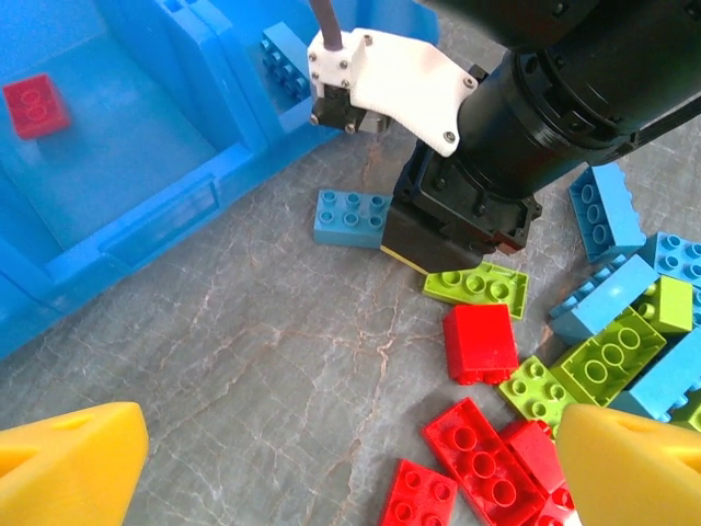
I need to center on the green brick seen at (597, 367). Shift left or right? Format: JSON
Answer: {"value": "right"}
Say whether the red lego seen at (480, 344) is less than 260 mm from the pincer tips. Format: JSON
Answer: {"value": true}
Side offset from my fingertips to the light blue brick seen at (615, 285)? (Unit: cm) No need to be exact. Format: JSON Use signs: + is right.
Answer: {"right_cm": 16}
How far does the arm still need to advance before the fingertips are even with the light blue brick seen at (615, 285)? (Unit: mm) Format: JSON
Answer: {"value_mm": 162}
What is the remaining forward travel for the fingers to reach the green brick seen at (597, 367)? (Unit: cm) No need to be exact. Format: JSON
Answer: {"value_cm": 13}
